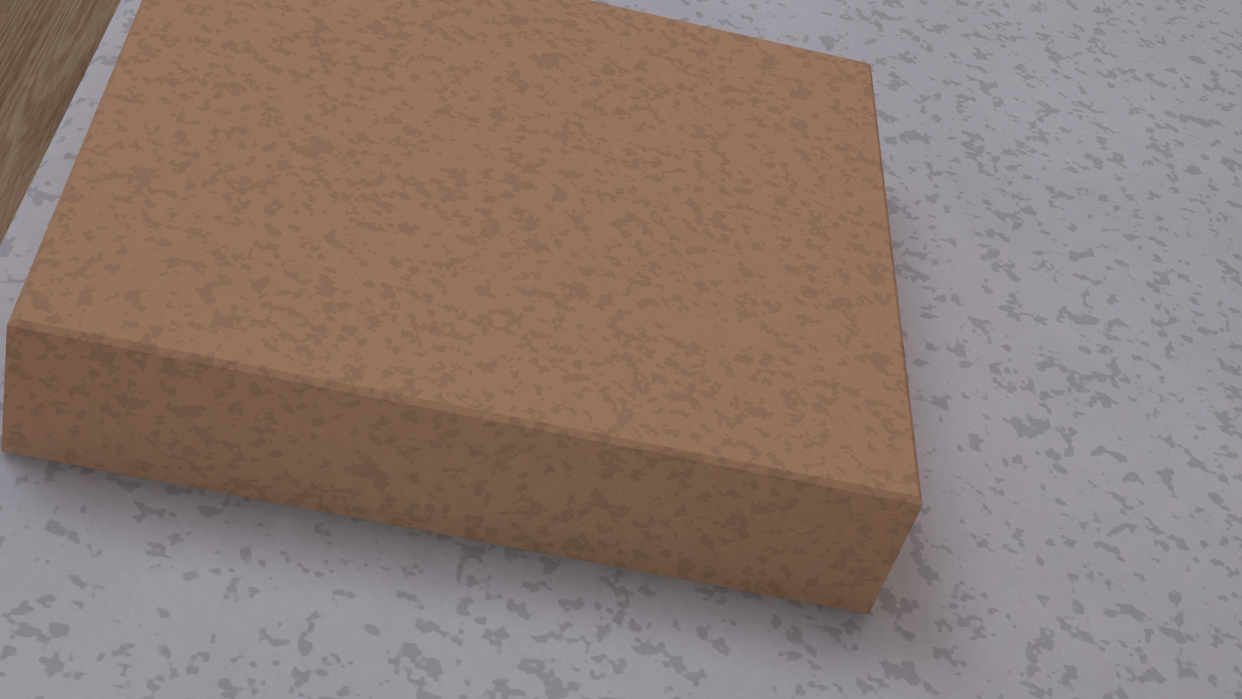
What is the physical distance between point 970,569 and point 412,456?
9.3 cm

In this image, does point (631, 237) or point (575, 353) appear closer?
point (575, 353)

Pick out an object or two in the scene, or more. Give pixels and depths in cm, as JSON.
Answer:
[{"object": "box", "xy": [487, 286], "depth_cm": 29.1}]

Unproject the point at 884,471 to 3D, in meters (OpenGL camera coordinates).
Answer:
(0.038, -0.018, -0.281)

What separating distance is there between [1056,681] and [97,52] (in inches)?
7.94

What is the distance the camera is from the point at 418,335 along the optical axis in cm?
27.9

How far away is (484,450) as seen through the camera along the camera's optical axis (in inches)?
10.81

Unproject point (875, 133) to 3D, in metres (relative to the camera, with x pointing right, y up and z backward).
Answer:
(0.045, 0.038, -0.347)

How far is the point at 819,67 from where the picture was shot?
0.359 m

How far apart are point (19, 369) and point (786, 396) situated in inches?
4.29

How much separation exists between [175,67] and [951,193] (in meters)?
0.156

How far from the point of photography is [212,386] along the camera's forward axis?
0.268 m

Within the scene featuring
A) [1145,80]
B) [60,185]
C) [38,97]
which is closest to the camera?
[60,185]

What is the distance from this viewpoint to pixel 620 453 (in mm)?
274

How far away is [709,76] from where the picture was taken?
0.348 m

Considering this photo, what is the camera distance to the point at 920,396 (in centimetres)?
33.7

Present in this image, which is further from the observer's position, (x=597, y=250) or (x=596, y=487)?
(x=597, y=250)

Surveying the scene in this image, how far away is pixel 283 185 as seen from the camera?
0.297m
